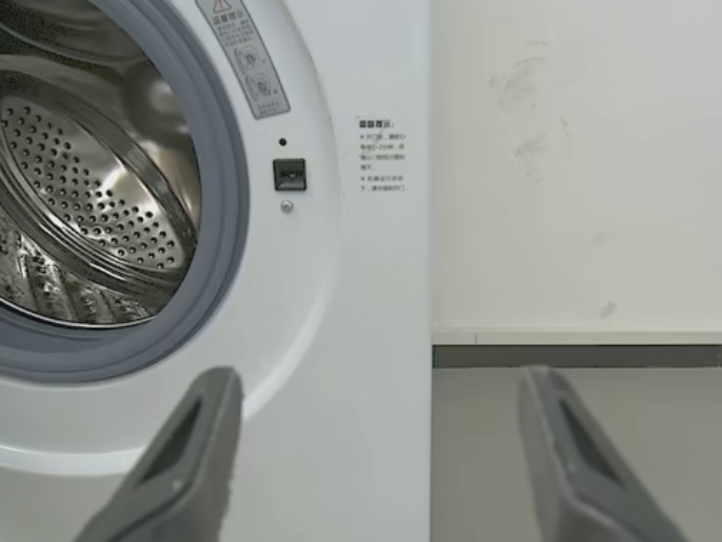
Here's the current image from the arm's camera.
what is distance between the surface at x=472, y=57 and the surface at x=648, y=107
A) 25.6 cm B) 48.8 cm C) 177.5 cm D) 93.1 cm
A)
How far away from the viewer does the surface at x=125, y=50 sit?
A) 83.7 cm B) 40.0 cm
A)
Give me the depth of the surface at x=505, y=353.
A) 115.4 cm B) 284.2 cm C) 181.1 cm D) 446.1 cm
A)
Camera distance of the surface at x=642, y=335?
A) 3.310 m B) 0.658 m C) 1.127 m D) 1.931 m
C)
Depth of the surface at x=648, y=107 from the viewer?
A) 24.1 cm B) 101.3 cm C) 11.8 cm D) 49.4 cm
B)
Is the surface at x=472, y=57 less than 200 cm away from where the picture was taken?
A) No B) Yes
B)
